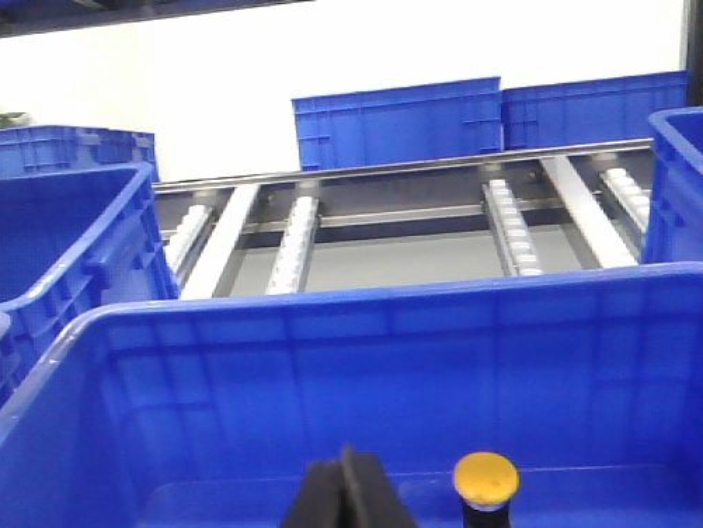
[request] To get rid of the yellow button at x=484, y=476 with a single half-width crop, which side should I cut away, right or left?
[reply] right
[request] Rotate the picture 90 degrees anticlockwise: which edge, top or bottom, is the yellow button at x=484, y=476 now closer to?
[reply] top
